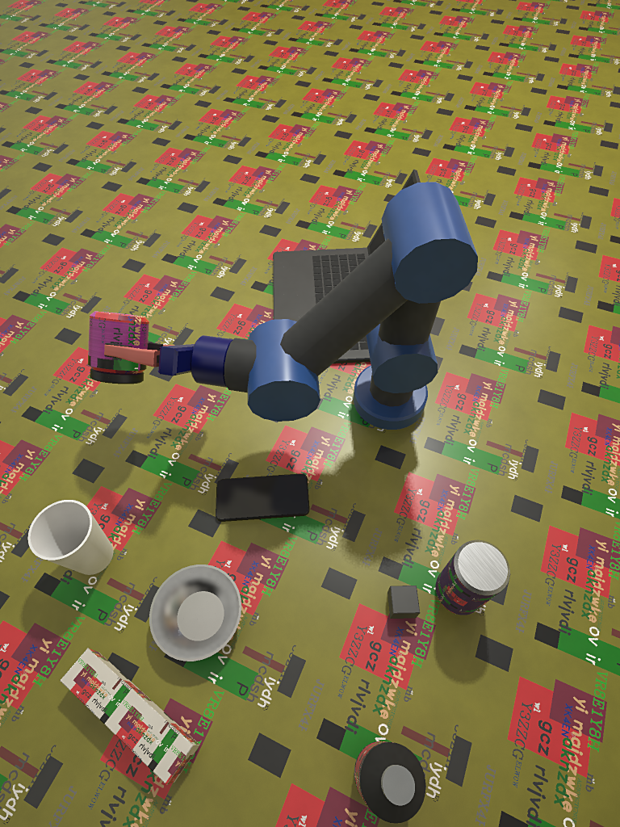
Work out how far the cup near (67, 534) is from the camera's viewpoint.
70.3 centimetres
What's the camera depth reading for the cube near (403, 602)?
65.6 centimetres
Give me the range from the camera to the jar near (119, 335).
67.8 centimetres
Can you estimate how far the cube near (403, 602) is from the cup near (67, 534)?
47.4 centimetres
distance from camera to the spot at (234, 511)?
75.6 centimetres
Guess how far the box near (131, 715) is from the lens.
58.7 centimetres
